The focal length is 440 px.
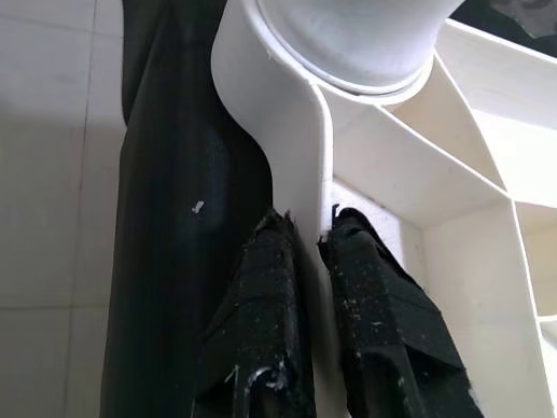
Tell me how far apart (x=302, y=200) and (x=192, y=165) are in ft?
0.18

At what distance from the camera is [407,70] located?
0.396 feet

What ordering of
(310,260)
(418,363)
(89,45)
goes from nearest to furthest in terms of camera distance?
(418,363)
(310,260)
(89,45)

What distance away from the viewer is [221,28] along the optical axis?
131 mm

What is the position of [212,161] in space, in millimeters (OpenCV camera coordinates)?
(-22, -16, 143)

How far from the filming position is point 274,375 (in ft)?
0.20

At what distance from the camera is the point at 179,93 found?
0.499 feet

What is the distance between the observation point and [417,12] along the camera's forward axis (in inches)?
3.88

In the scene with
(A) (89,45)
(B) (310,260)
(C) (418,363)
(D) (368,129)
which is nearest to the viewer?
(C) (418,363)

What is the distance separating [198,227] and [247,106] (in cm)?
4.1

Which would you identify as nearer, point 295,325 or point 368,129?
point 295,325

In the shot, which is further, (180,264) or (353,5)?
(180,264)

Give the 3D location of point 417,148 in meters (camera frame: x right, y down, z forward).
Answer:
(0.045, -0.020, 0.139)

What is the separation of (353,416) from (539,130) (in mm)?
218

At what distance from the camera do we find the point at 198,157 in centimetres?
14.3

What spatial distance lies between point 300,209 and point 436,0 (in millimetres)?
57

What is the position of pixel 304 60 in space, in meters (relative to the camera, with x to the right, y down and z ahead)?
(0.007, -0.037, 0.107)

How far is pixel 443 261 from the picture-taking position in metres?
0.17

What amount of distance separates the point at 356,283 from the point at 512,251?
11.3 cm

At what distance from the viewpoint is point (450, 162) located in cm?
14.4

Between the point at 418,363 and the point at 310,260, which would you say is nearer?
the point at 418,363

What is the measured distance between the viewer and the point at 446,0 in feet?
0.32
